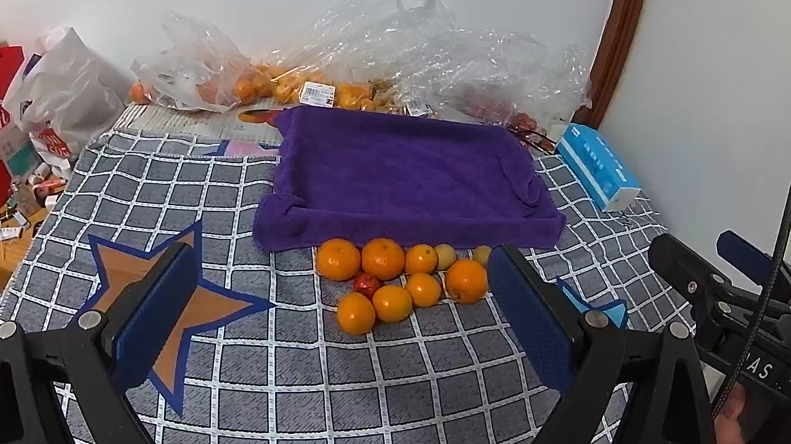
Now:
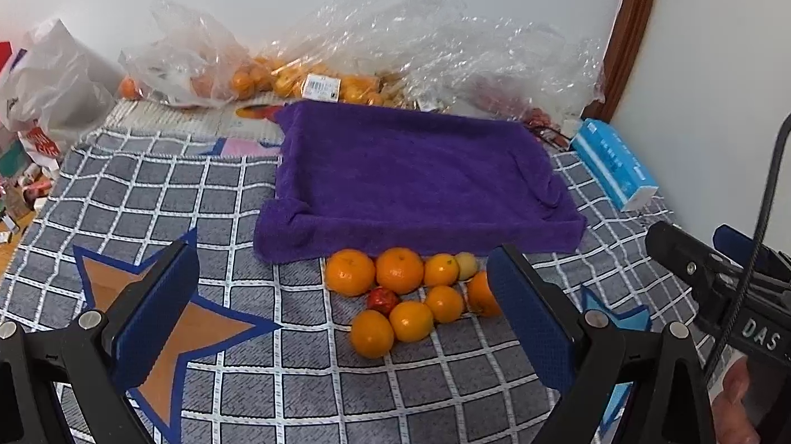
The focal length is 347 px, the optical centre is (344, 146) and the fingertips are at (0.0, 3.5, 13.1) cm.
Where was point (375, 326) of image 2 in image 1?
[358, 307]
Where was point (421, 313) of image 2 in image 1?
[401, 297]
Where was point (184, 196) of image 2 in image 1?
[191, 191]
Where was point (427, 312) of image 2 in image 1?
[406, 296]
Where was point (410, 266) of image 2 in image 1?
[393, 254]
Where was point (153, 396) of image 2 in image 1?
[160, 367]
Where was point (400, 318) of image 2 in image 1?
[381, 300]
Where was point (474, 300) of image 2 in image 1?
[450, 287]
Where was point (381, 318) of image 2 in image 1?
[365, 300]
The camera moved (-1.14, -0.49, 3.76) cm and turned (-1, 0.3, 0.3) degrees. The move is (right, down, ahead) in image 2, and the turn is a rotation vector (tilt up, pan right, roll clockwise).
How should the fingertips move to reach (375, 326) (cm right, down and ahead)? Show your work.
Match in image 1: (358, 307)
Lens distortion: too large to triangulate
Depth ≈ 22.3 cm
Right of the camera ≈ 2.2 cm
Down from the camera ≈ 12.9 cm
From the fingertips = (right, down, depth) - fingertips = (2.2, 12.9, 22.3) - (0.0, 3.5, 13.1) = (2.2, 9.4, 9.2) cm
Between the fingers? no
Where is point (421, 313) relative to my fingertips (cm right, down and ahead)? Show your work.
Match in image 1: (401, 297)
Lens distortion: too large to triangulate
Depth ≈ 23.5 cm
Right of the camera ≈ 5.7 cm
Down from the camera ≈ 12.6 cm
From the fingertips = (right, down, depth) - fingertips = (5.7, 12.6, 23.5) - (0.0, 3.5, 13.1) = (5.7, 9.1, 10.4) cm
Between the fingers? no
